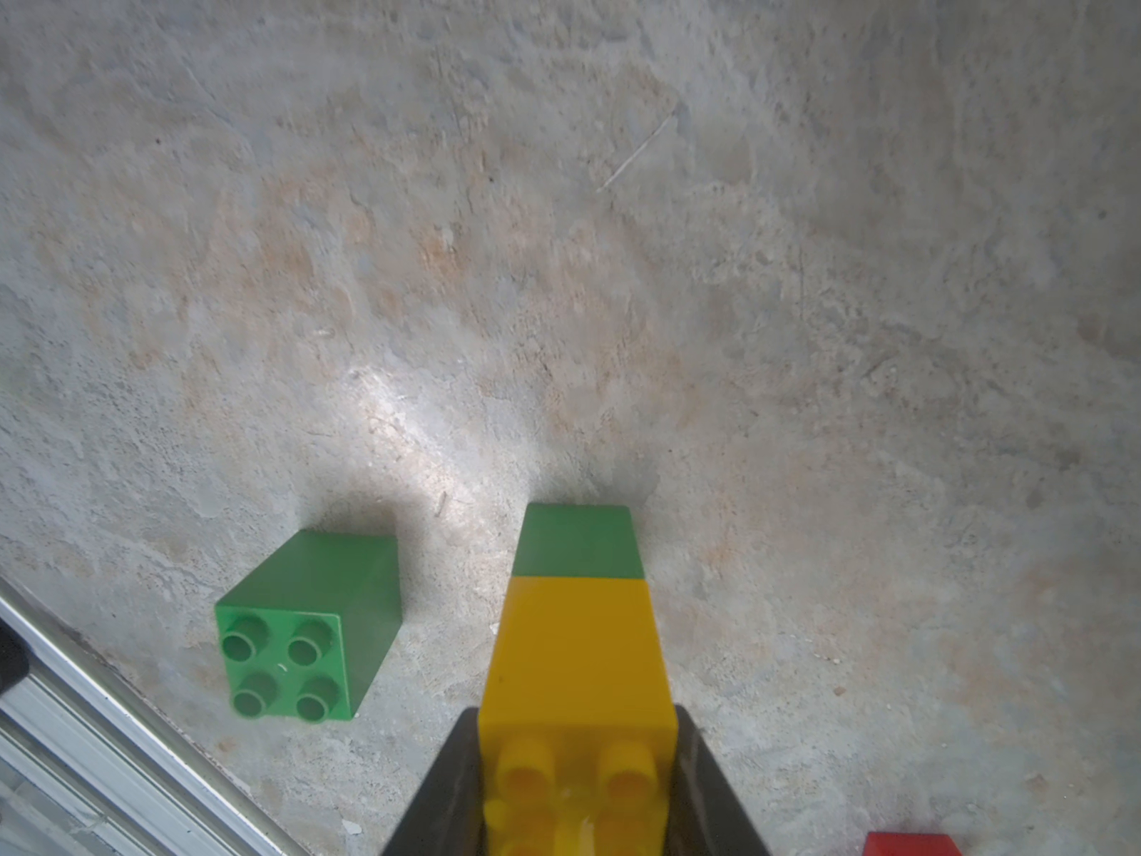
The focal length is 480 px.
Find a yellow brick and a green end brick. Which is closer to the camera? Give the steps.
Yellow brick: pixel (577, 715), depth ~ 7.7 cm
Green end brick: pixel (307, 619), depth ~ 12.0 cm
Depths: 7.7 < 12.0
Closer: yellow brick
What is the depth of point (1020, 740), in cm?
17.1
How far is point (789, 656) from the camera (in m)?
0.16
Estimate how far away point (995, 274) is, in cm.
12.8
